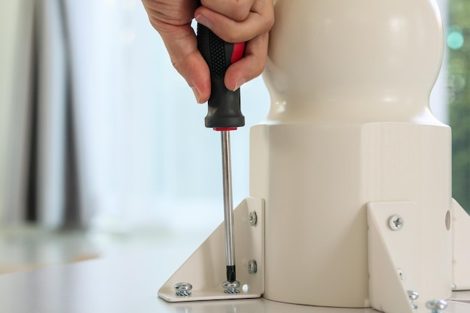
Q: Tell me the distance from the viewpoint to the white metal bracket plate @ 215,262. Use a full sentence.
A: Relative to the camera, the white metal bracket plate @ 215,262 sits at a depth of 64.5 centimetres.
